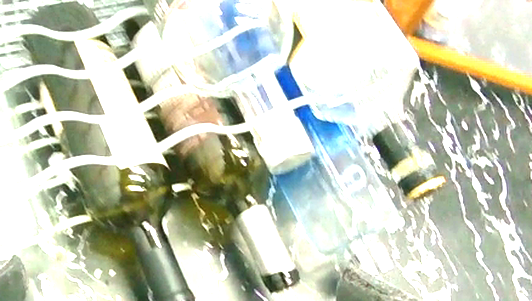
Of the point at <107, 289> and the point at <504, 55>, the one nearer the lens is the point at <107, 289>.
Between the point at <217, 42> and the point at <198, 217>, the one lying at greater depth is the point at <198, 217>.
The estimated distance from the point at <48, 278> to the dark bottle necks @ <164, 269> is 94 millimetres.
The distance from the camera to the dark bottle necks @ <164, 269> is 381 millimetres.
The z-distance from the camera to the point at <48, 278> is 385 millimetres.
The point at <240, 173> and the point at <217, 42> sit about 113 millimetres from each other.
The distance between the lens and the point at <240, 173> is 438 millimetres.
